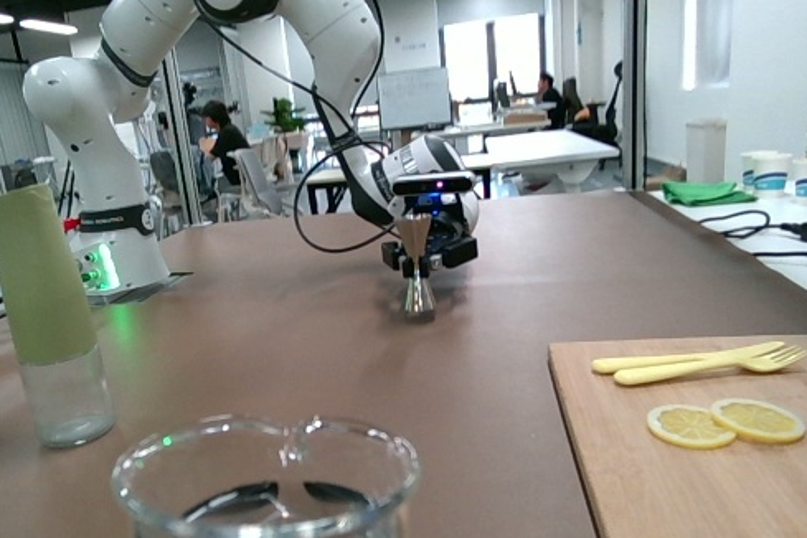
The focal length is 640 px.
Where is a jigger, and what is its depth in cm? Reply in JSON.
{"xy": [413, 226], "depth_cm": 77.2}
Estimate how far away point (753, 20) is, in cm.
277.8
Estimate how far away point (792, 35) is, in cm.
251.0
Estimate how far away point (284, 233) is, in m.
1.53
